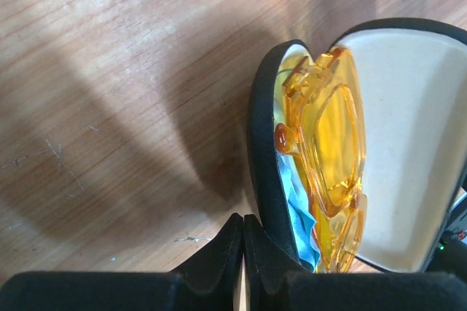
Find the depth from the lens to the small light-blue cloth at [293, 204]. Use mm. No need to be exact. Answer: about 112 mm
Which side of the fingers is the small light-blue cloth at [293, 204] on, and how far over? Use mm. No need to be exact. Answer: 19 mm right
